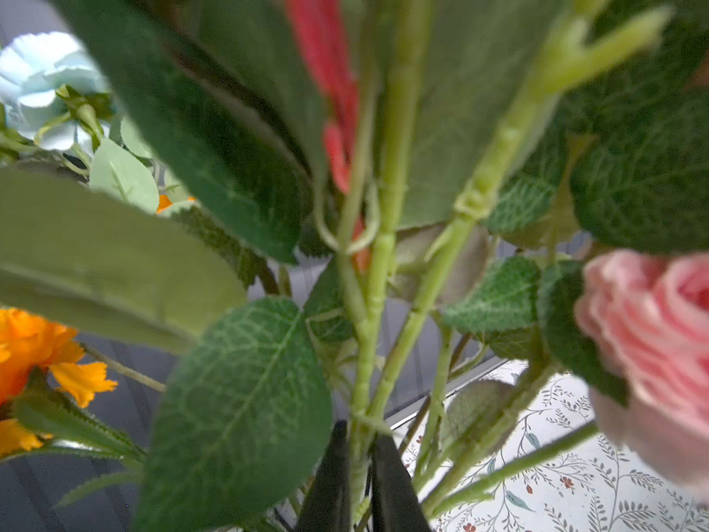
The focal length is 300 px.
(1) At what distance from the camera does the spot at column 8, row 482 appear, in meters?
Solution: Approximately 0.306 m.
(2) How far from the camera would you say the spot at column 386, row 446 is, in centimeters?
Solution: Approximately 8.0 cm.
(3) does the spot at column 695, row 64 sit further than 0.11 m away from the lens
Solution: Nope.
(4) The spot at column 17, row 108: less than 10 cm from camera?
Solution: Nope.
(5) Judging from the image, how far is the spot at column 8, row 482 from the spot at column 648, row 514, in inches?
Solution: Approximately 26.5 in.
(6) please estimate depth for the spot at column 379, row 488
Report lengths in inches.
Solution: Approximately 2.7 in.
